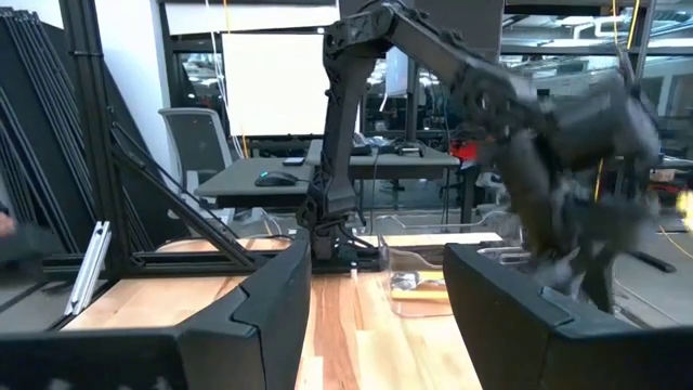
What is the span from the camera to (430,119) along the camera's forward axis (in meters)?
3.364

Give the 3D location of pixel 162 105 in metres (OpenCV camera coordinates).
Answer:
(-1.764, -0.814, 3.208)

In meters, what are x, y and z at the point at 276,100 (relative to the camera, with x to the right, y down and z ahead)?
(-0.669, -0.812, 3.032)

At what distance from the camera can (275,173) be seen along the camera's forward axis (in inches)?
42.66

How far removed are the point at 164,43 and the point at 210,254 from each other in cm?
337.0

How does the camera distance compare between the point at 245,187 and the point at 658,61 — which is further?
the point at 658,61

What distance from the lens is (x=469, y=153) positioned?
2527 mm

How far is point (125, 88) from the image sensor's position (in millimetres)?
2981

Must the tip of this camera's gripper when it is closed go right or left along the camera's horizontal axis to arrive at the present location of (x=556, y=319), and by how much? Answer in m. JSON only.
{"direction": "right", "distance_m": 0.026}

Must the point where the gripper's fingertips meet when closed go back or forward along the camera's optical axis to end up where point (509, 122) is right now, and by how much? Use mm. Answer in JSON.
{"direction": "forward", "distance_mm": 231}

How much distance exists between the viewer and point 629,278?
7.801ft

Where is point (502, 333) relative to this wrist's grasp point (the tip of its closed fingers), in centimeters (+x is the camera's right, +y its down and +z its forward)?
(2.1, 1.1, -3.5)

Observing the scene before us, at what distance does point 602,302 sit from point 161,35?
12.715 feet

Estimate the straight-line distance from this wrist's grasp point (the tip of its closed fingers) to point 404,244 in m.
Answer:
0.665

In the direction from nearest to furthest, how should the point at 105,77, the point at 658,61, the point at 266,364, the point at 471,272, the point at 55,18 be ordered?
the point at 266,364
the point at 471,272
the point at 105,77
the point at 55,18
the point at 658,61

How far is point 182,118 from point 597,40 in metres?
3.915

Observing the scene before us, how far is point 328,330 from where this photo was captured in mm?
474

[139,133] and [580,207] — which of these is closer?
[580,207]

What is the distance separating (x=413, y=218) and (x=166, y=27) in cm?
292.3

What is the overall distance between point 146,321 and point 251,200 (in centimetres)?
55.0

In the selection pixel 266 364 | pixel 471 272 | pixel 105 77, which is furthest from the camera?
pixel 105 77

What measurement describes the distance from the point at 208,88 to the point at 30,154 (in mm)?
1600

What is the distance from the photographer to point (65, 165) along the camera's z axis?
240.5 cm

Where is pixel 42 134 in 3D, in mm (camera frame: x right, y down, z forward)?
(-2046, -386, 2270)

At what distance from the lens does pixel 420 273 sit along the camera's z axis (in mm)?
596

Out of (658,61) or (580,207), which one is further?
(658,61)

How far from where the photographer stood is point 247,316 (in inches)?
2.38
